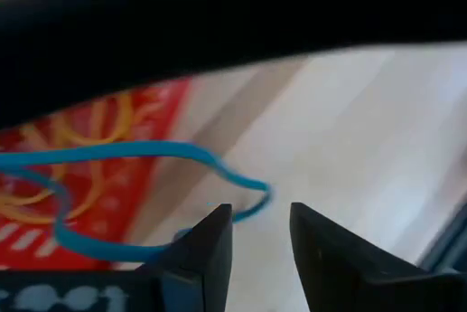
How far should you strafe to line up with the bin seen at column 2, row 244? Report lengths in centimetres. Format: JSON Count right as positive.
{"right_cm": -9.4}
